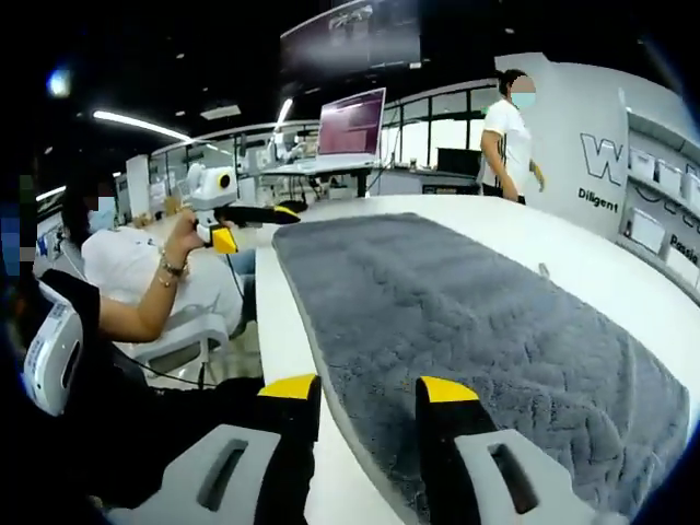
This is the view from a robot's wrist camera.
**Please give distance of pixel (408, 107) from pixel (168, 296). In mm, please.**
5507 millimeters.

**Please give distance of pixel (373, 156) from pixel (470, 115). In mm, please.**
3832 millimeters.

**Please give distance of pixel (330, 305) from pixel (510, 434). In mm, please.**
193 millimeters.

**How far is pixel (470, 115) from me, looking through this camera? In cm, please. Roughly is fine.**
301 centimeters.

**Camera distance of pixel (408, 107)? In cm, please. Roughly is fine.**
415 centimeters.

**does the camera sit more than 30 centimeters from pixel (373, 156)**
Yes.

